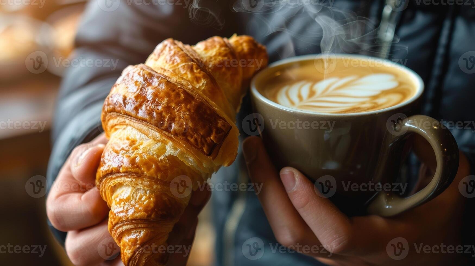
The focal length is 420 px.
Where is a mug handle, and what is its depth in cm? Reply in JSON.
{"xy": [441, 172], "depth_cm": 21.6}
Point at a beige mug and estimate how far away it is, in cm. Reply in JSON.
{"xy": [353, 148], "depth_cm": 23.1}
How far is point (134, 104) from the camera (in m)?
0.216
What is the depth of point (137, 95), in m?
0.217
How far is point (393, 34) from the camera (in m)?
0.330
